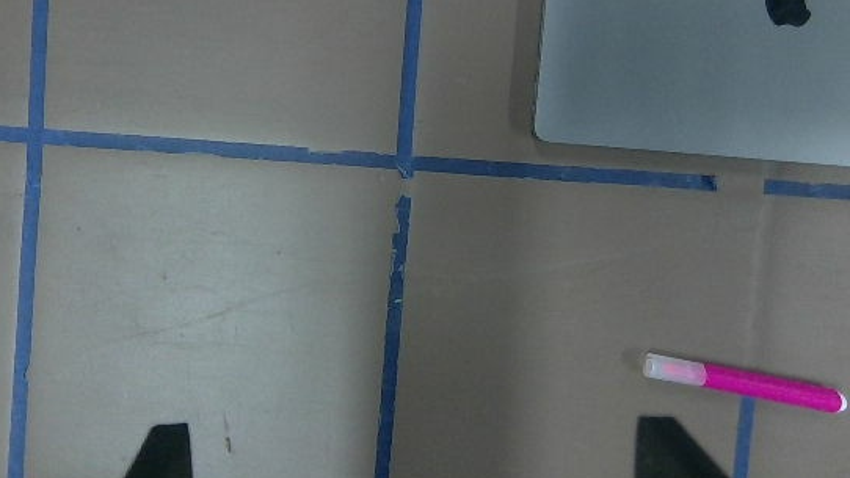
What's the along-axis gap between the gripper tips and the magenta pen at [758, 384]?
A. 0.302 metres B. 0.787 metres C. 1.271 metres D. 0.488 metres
A
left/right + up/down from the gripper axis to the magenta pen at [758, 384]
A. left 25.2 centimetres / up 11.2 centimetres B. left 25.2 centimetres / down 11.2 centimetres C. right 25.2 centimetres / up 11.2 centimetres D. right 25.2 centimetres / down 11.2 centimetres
D
